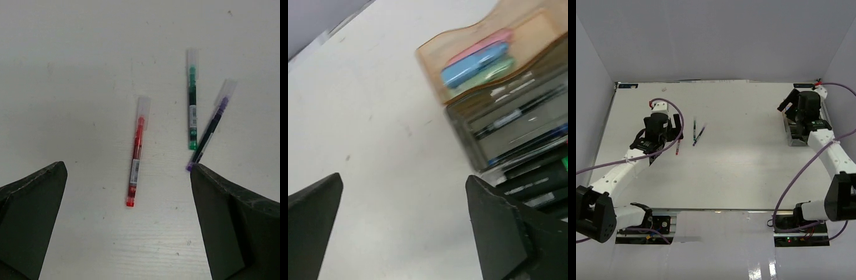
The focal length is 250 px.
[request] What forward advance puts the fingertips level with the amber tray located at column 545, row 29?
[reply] Roughly 8.6in
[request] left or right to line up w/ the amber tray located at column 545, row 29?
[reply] Right
